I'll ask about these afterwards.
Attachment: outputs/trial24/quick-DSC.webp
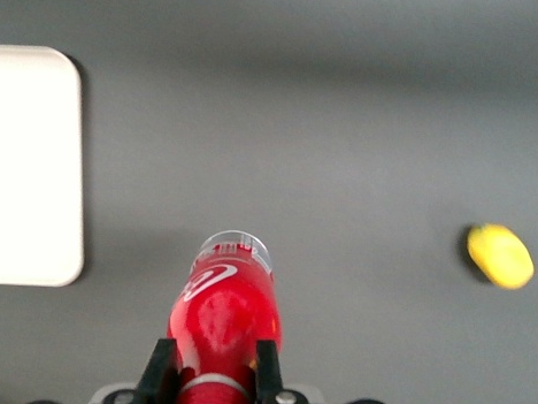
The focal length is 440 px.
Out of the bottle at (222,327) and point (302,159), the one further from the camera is point (302,159).
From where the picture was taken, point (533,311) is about 569 millimetres away.
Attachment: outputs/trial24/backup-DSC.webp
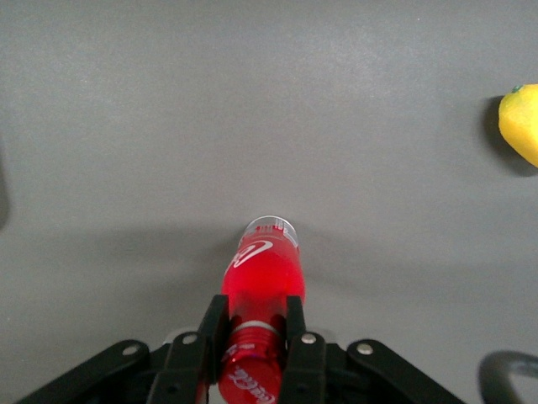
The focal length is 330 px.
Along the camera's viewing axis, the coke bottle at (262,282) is 160 millimetres out.
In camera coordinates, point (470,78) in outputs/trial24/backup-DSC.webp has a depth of 284 millimetres.
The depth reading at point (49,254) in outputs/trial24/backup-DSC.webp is 300 millimetres.
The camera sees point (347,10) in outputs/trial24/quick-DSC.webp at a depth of 501 millimetres.
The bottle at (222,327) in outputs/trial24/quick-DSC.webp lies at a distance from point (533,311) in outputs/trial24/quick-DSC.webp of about 544 millimetres.
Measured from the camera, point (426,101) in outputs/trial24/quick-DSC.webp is 522 millimetres away.
